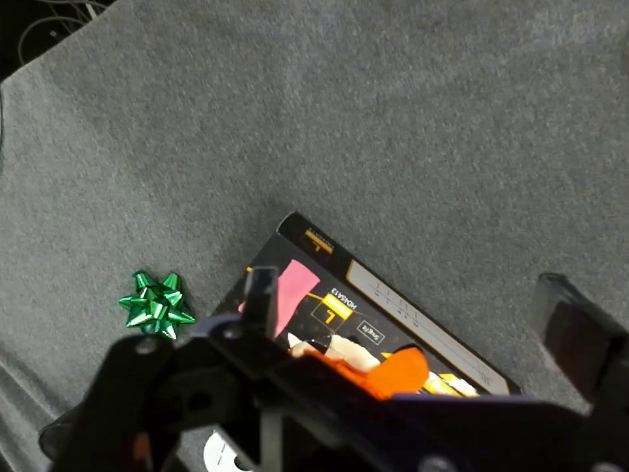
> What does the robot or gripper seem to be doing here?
It seems to be reaching toward some items on a grey cloth, perhaps to pick one up.
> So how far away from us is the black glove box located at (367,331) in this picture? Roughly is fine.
351 mm
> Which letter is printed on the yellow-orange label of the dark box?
The letter L
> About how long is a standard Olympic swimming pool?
50 metres
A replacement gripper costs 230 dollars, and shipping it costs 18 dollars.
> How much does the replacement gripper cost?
The replacement gripper costs 230 dollars.
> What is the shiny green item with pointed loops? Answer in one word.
Bow
